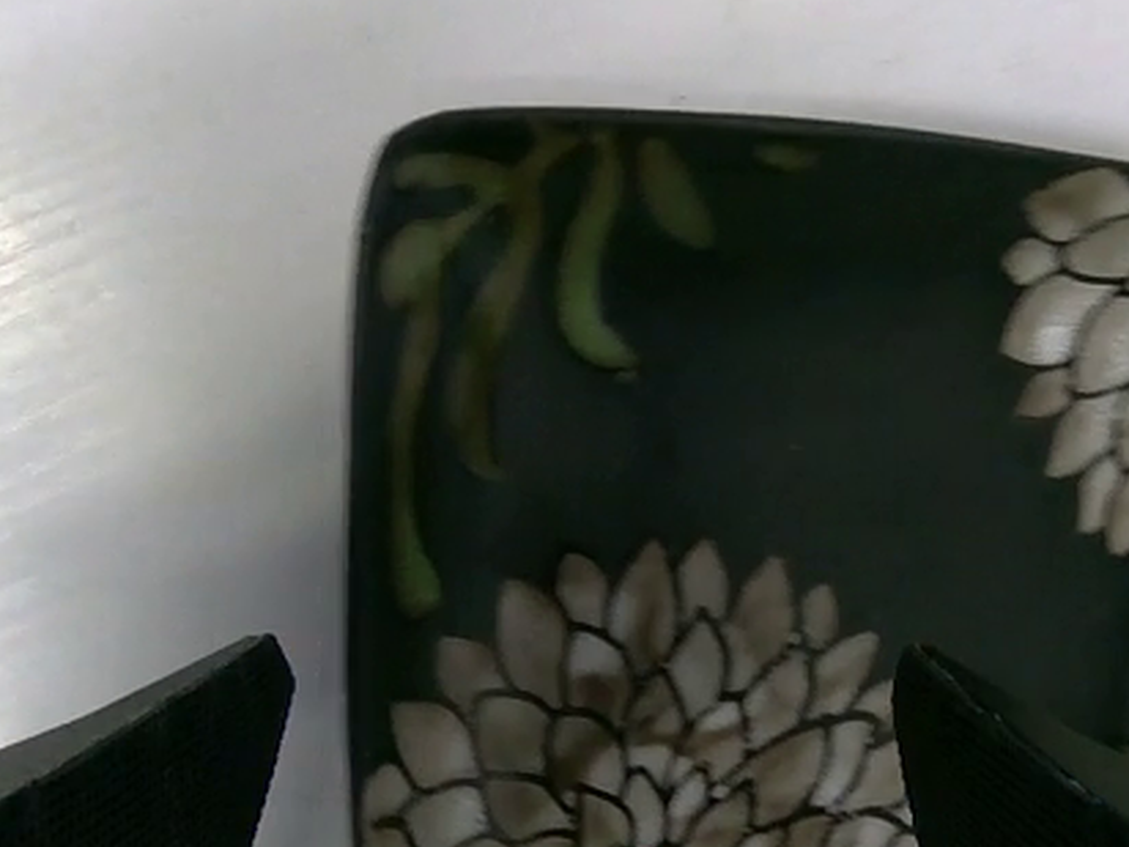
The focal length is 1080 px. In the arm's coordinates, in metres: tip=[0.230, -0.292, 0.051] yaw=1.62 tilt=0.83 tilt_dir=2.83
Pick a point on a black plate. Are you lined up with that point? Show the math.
Black plate: at (850, 390)
Spot straight below the gripper: (532, 624)
Offset right in the picture ≈ 0.059 m
Offset up in the picture ≈ 0.038 m
Picture right, in the arm's axes = (cos(yaw), sin(yaw)) = (cos(1.62), sin(1.62)) = (-0.049, 0.999)
Picture up, in the arm's axes = (-sin(yaw), cos(yaw)) = (-0.999, -0.049)
Move = offset right * picture right + offset up * picture up = 0.059 * (-0.049, 0.999) + 0.038 * (-0.999, -0.049) = (-0.041, 0.057) m
Goal = tip + move = (0.230, -0.292) + (-0.041, 0.057) = (0.189, -0.235) m
Length of the move = sqrt((-0.041)^2 + 0.057^2) = 0.070 m
Lined up (within 0.02 m)? 0.070 >= 0.02, so no
